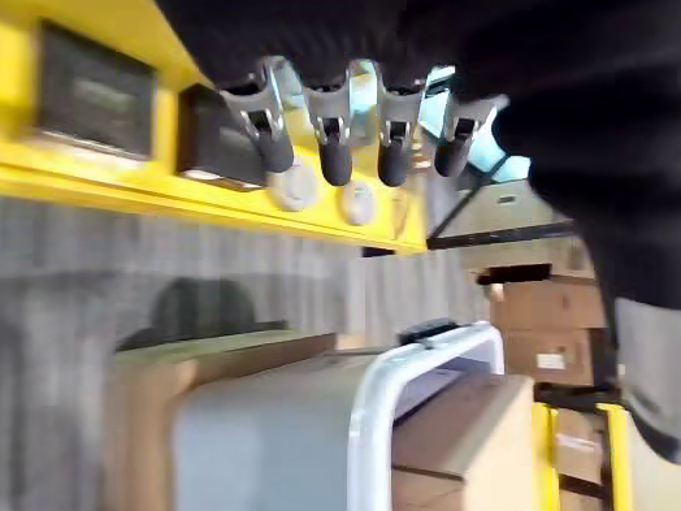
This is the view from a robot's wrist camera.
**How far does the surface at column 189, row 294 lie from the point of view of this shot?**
Approximately 701 millimetres.

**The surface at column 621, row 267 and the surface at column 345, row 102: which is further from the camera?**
The surface at column 345, row 102.

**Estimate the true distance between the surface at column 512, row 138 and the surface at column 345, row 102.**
Approximately 83 millimetres.

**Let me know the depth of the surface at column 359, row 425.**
Approximately 346 millimetres.

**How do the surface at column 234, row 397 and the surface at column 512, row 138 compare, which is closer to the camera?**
The surface at column 512, row 138.

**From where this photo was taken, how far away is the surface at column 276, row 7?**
Approximately 69 millimetres.

